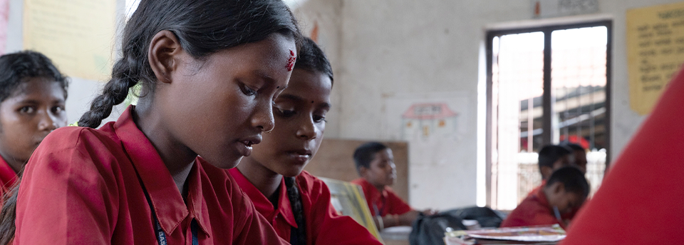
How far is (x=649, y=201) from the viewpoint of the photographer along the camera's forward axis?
0.66 feet

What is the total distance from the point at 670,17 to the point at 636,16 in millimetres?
235

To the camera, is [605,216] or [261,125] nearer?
[605,216]

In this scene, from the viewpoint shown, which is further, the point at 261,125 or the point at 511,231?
the point at 511,231

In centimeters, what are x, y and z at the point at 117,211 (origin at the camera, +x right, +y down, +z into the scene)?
(-25, 10, 57)

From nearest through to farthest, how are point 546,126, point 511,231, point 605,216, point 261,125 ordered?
point 605,216, point 261,125, point 511,231, point 546,126

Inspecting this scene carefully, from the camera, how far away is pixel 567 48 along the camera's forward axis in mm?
4336

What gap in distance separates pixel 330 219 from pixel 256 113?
1.78 feet

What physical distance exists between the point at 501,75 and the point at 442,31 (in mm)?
653

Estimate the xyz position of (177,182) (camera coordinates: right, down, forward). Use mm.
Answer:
(-234, 85, 722)

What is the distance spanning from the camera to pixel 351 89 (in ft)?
16.3

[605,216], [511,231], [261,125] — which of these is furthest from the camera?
[511,231]

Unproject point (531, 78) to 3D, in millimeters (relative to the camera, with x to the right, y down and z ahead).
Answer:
(1654, -380, 4445)

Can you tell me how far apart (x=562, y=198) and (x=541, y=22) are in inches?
92.8

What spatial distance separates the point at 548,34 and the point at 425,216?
3.00 meters

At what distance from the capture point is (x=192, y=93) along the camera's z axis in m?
0.66

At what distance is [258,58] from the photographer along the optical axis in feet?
2.25

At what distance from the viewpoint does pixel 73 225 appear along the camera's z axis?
50 centimetres

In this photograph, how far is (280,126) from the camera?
41.7 inches

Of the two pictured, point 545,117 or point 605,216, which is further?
point 545,117

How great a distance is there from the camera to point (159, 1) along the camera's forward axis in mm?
709

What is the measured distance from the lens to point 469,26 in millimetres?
4508

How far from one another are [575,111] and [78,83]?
3857 millimetres
